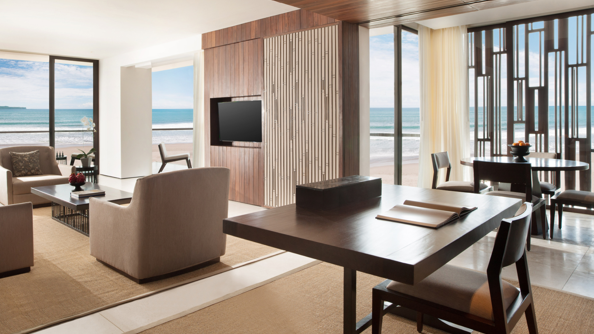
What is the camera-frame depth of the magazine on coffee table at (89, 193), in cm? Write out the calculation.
Edge pixels: (70, 194), (105, 191)
True size across the line of sight ≈ 35.2 cm
Size in pixels = √((105 − 70)² + (194 − 191)²) = 35 px
Focal length ≈ 400 px
Depth = focal length × true size / size in pixels = 400 × 35.2 / 35 = 402.3 cm
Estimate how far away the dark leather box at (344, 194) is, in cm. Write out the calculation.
Edge pixels: (295, 199), (381, 185)
True size across the line of sight ≈ 38.8 cm
Size in pixels = √((381 − 295)² + (199 − 185)²) = 87 px
Depth = focal length × true size / size in pixels = 400 × 38.8 / 87 = 178.4 cm
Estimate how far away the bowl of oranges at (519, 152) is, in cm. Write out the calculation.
Edge pixels: (508, 146), (531, 146)
True size across the line of sight ≈ 23.1 cm
Size in pixels = 531 − 508 = 23 px
Depth = focal length × true size / size in pixels = 400 × 23.1 / 23 = 401.7 cm
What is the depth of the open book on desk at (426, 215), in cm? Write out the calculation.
Edge pixels: (376, 217), (476, 208)
True size across the line of sight ≈ 38.7 cm
Size in pixels = √((476 − 376)² + (217 − 208)²) = 100 px
Depth = focal length × true size / size in pixels = 400 × 38.7 / 100 = 154.8 cm
